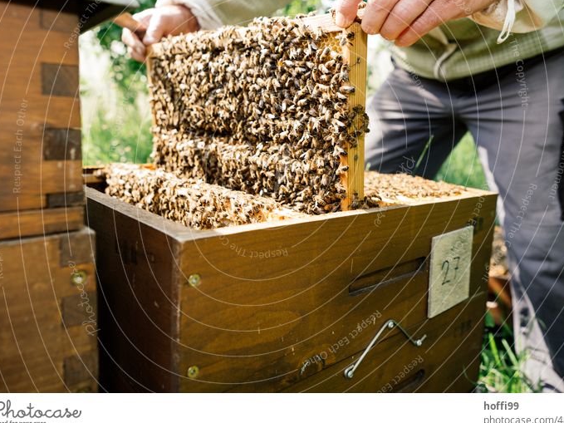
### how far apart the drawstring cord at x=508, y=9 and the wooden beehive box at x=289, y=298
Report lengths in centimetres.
41.6 cm

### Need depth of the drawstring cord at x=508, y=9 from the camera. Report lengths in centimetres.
73.0 cm

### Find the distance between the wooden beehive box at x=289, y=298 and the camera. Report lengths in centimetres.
66.8 cm

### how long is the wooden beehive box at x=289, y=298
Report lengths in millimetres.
418 mm

